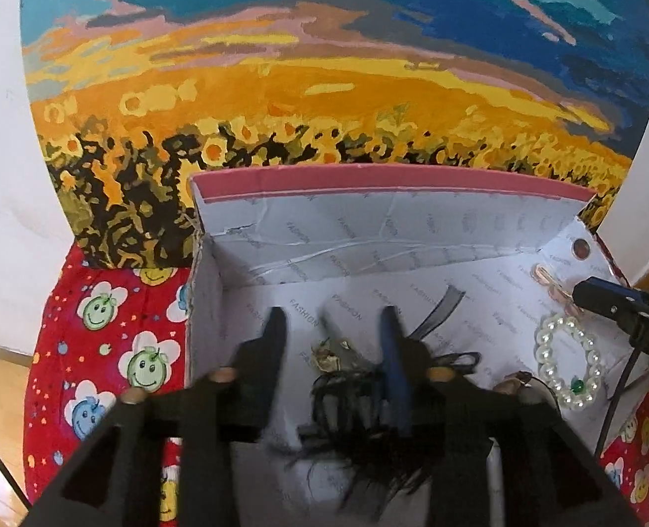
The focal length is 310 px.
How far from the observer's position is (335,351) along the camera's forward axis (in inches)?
6.35

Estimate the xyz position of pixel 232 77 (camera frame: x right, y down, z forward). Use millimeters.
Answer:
(-42, -83, 115)

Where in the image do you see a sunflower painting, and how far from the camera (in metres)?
(335, 75), 0.121 metres

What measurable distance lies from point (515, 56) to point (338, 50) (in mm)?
102

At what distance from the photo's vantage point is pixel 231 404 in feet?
0.243

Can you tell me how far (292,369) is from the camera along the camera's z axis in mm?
158

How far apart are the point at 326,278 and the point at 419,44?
0.147 meters

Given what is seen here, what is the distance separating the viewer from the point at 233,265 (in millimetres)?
170

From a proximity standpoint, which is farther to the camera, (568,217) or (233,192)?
(568,217)

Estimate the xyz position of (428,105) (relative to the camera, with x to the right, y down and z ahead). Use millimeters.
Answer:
(54, -82, 136)

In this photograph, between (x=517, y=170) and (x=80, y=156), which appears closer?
(x=80, y=156)

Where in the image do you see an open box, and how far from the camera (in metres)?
[385, 184], 0.139 metres

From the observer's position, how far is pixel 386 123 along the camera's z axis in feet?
0.466

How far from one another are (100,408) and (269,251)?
0.141 meters

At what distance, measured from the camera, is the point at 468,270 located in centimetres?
21.2

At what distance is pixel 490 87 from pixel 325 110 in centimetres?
9.5

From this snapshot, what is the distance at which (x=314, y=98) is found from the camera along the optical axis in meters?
0.128

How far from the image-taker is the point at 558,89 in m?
0.128

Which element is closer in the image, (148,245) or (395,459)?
(395,459)
